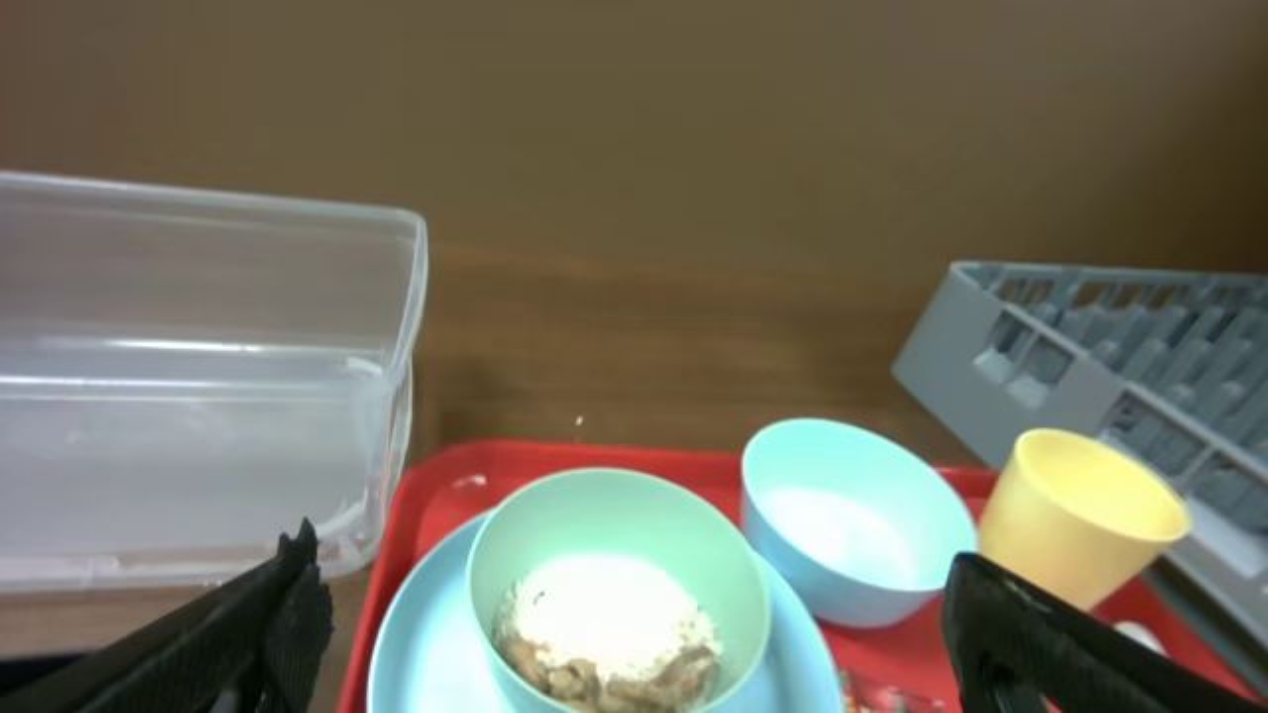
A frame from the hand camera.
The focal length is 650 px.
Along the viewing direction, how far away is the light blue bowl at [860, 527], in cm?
36.9 cm.
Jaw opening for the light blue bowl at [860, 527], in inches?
4.6 in.
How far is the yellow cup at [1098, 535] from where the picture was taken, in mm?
282 mm.
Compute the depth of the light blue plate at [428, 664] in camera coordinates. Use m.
0.258 m.
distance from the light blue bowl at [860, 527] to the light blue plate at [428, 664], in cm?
24.2 cm.
